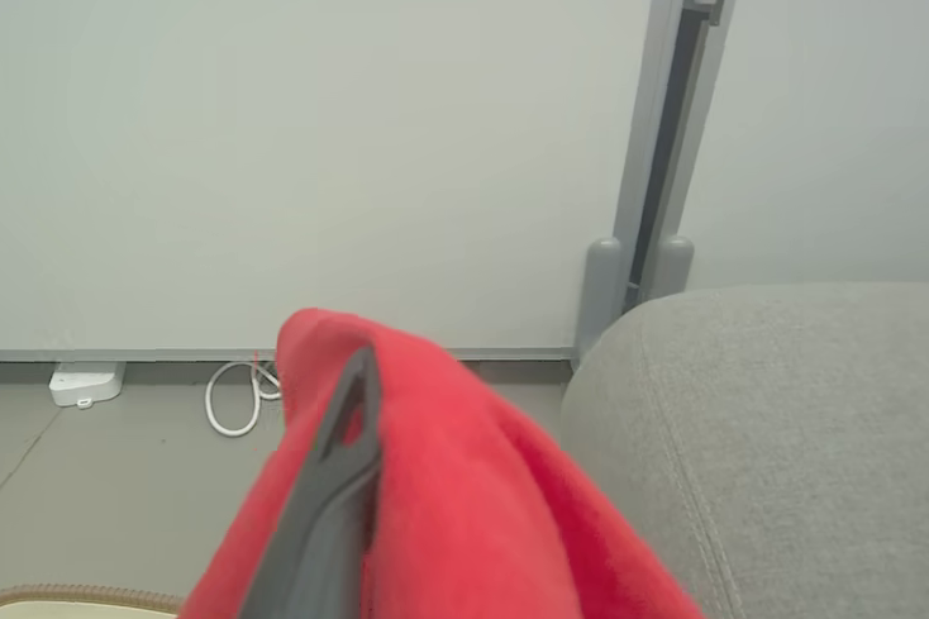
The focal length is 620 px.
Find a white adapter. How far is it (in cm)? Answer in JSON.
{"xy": [86, 381], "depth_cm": 90.0}
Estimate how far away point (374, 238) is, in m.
0.746
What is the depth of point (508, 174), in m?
0.688
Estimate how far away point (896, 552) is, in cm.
24.4
